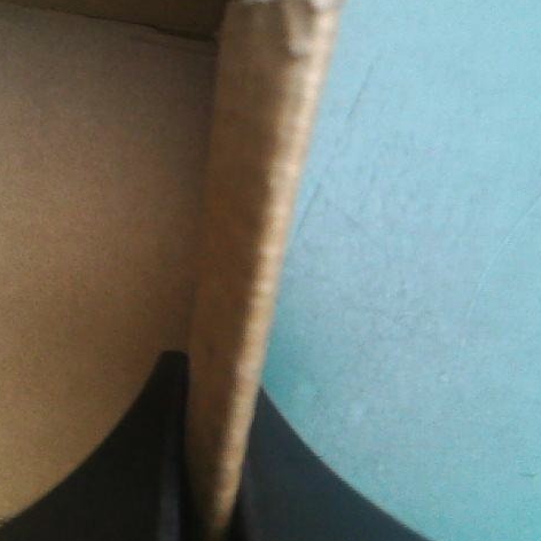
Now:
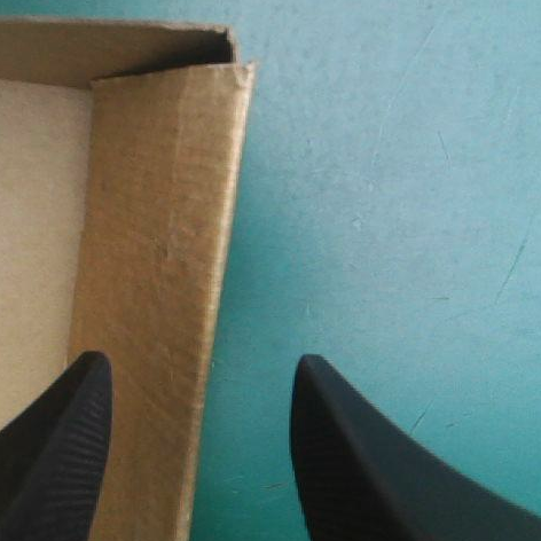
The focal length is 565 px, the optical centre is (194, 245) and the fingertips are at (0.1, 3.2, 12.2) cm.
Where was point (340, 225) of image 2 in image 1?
[427, 376]
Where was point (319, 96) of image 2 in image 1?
[420, 239]
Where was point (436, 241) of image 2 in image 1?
[526, 410]
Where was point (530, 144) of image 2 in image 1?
out of view
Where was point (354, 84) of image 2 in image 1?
[457, 233]
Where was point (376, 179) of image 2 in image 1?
[470, 334]
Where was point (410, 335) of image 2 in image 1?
[489, 510]
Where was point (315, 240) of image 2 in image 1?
[398, 387]
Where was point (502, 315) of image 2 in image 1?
out of view
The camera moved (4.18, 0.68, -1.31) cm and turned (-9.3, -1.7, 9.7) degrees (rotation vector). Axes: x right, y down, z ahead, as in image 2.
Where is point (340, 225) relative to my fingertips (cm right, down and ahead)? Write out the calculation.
In image 1: (427, 376)
Lens distortion: small
With the camera's turn undone = (427, 376) rotated by (9.3, 1.7, -9.7) degrees = (453, 242)
Shift in x = 453 − 340 = 113 px
Pixels from centre = 453 − 194 = 259 px
Depth = (focal length × move right − pixels from centre × move ahead) / shift = (565 × 4.18 − 259 × (-1.31)) / 113 = (2361.7 − (-339.29)) / 113 = 2700.99 / 113 = 23.9 cm
Right of the camera = (x − centre x) × depth / focal length = (340 − 194) × 23.9 / 565 = 6.2 cm
Down from the camera = (y − centre y) × depth / focal length = (225 − 245) × 23.9 / 565 = -0.8 cm
Offset = (right, down, depth) − fingertips = (6.2, -0.8, 23.9) − (0.1, 3.2, 12.2) = (6.1, -4.0, 11.7) cm
Between the fingers? no
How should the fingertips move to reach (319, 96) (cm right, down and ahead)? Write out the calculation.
In image 1: (420, 239)
Lens distortion: small
With the camera's turn undone = (420, 239) rotated by (9.3, 1.7, -9.7) degrees = (432, 105)
Shift in x = 432 − 319 = 113 px
Pixels from centre = 432 − 194 = 238 px
Depth = (focal length × move right − pixels from centre × move ahead) / shift = (565 × 4.18 − 238 × (-1.31)) / 113 = (2361.7 − (-311.78)) / 113 = 2673.48 / 113 = 23.7 cm
Right of the camera = (x − centre x) × depth / focal length = (319 − 194) × 23.7 / 565 = 5.2 cm
Down from the camera = (y − centre y) × depth / focal length = (96 − 245) × 23.7 / 565 = -6.3 cm
Offset = (right, down, depth) − fingertips = (5.2, -6.3, 23.7) − (0.1, 3.2, 12.2) = (5.1, -9.5, 11.5) cm
Between the fingers? no
